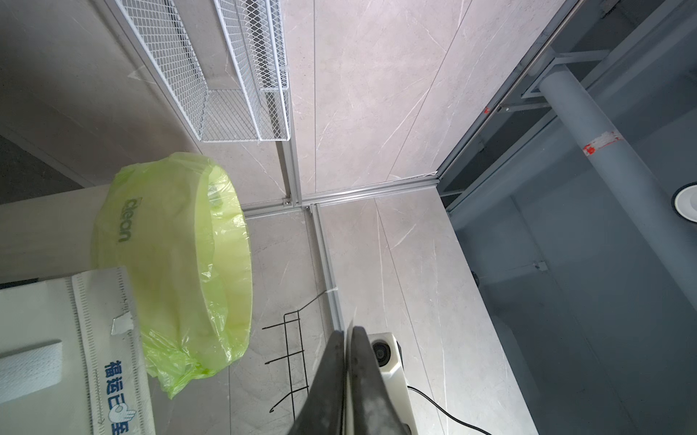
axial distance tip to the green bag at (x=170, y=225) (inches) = 6
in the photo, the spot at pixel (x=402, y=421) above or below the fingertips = below
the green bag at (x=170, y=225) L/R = left
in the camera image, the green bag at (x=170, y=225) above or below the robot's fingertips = above
